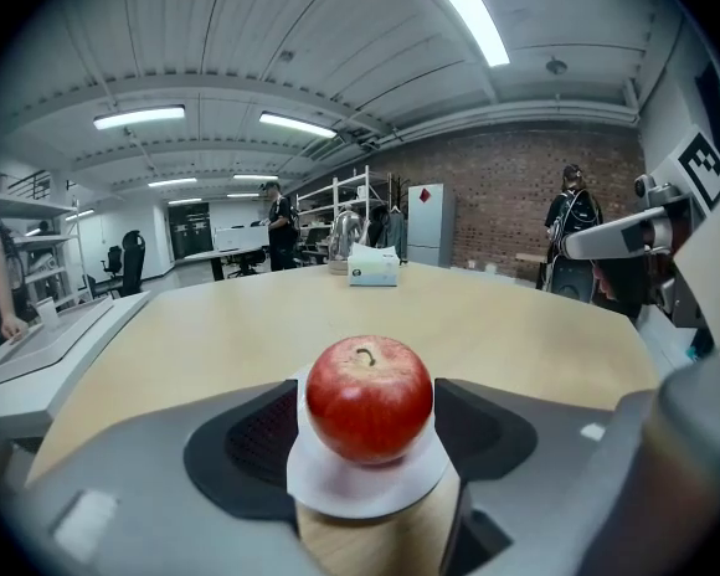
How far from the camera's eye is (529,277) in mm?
2002

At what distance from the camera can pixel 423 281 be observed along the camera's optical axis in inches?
21.54

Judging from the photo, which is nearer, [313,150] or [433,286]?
[433,286]

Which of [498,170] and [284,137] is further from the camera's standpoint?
[284,137]

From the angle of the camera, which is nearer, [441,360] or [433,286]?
[441,360]

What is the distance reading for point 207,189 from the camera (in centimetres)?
411.3

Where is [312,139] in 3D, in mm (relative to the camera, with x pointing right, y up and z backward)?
(-1003, 3097, -3275)

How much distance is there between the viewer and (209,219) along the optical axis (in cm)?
438.8

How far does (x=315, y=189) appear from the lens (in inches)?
197.49

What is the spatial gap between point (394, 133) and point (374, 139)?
0.48 meters

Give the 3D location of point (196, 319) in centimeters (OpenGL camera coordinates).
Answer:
(-32.9, -6.2, -30.6)

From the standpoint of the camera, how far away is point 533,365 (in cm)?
17.4

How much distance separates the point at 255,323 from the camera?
30.3 centimetres

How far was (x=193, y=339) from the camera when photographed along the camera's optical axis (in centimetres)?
24.1

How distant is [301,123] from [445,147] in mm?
2180

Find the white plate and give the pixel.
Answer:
[338, 489]

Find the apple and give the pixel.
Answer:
(369,396)

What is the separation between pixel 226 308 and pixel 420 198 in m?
2.63

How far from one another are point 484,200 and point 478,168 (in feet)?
1.61
